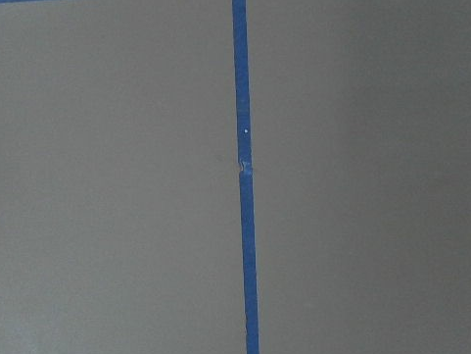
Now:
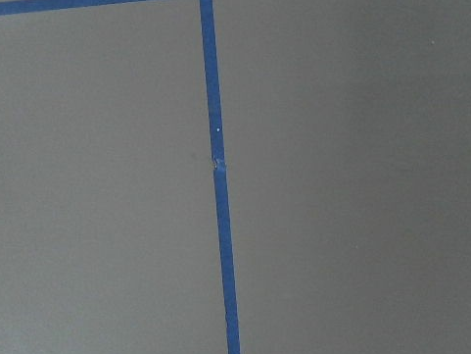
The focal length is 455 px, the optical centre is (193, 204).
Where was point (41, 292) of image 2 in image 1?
[55, 293]
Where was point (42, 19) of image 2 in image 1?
[64, 7]
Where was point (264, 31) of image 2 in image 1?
[299, 29]
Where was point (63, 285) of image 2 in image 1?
[78, 287]
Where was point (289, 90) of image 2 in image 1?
[322, 92]
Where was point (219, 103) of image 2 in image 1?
[248, 103]
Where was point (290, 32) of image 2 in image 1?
[325, 31]
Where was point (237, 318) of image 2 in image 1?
[257, 326]
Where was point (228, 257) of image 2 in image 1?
[251, 263]
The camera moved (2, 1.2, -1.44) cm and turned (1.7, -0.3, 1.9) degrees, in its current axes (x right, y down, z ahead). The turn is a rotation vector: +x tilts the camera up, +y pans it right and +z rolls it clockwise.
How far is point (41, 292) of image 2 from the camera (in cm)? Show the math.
Match in image 1: (55, 293)
Lens distortion: small
Corrected for the turn = (55, 293) rotated by (-1.7, 0.3, -1.9) degrees = (60, 311)
Parallax in x = 60 - 41 = 19 px
Pixels from centre = 60 - 193 = -133 px
Depth = (focal length * move right - pixels from centre * move ahead) / parallax = (455 * 2 - (-133) * (-1.44)) / 19 = (910 - 191.52) / 19 = 718.48 / 19 = 37.8 cm
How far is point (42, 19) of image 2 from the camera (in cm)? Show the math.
Match in image 1: (64, 7)
Lens distortion: small
Corrected for the turn = (64, 7) rotated by (-1.7, 0.3, -1.9) degrees = (62, 27)
Parallax in x = 62 - 42 = 20 px
Pixels from centre = 62 - 193 = -131 px
Depth = (focal length * move right - pixels from centre * move ahead) / parallax = (455 * 2 - (-131) * (-1.44)) / 20 = (910 - 188.64) / 20 = 721.36 / 20 = 36.1 cm
